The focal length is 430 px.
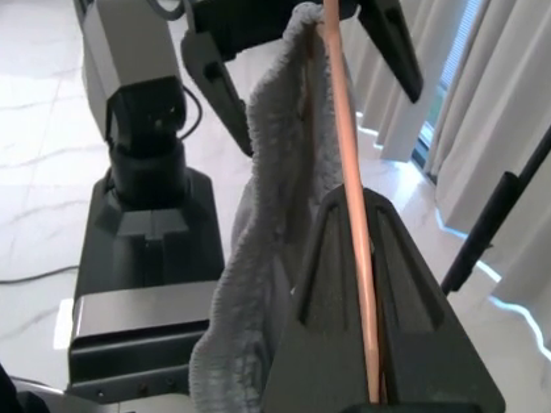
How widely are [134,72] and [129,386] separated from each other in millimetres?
304

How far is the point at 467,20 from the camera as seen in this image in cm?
172.4

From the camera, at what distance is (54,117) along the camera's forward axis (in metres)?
1.977

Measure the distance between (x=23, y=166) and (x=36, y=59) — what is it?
1033 mm

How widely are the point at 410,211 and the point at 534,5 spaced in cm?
90.9

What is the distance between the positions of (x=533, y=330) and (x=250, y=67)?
2.132 metres

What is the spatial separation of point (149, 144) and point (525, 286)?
56.30 inches

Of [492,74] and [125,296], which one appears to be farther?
[492,74]

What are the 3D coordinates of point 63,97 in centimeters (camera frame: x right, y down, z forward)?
(-100.2, -51.7, 212.2)

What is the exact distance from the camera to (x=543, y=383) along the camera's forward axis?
4.108 ft

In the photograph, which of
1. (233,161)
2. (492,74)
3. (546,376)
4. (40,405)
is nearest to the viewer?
(40,405)

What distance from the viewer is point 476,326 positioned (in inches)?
55.07

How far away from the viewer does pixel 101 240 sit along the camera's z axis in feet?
1.679

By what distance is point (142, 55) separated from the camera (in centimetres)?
44.5

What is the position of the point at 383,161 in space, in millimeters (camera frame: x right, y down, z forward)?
(559, -233, 2143)

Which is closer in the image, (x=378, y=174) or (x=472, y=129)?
(x=472, y=129)

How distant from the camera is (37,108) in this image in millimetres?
2023

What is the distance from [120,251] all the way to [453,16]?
1804mm

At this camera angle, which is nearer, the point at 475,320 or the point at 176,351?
the point at 176,351

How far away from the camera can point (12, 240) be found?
140.7 centimetres

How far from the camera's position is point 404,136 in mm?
2055

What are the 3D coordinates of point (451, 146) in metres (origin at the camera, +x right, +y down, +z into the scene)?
(0.794, -0.269, 1.834)

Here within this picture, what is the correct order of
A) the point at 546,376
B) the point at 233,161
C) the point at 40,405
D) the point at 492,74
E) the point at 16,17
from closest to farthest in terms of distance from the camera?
1. the point at 40,405
2. the point at 546,376
3. the point at 492,74
4. the point at 233,161
5. the point at 16,17
